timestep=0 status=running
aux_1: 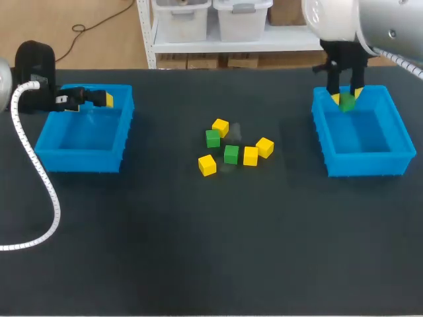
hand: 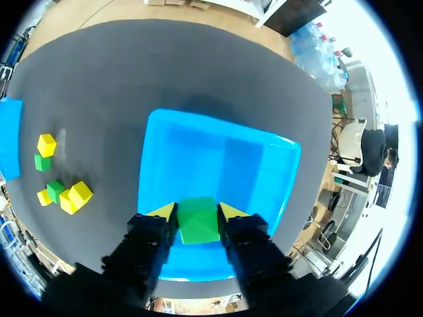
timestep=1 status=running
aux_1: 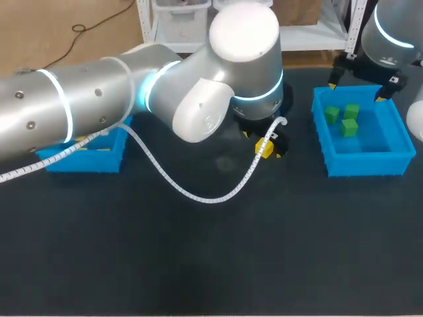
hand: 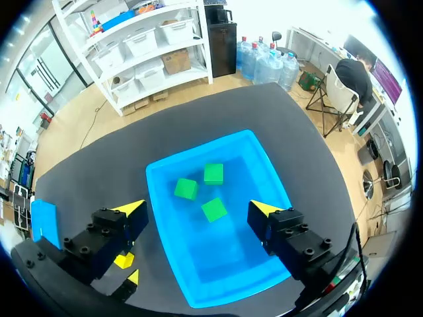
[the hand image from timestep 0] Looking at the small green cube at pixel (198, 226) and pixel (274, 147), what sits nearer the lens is the small green cube at pixel (198, 226).
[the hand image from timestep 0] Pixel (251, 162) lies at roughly 202 millimetres from the camera.
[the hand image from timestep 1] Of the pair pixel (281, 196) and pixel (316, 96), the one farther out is pixel (316, 96).
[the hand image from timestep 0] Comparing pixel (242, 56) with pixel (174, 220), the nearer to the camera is pixel (174, 220).
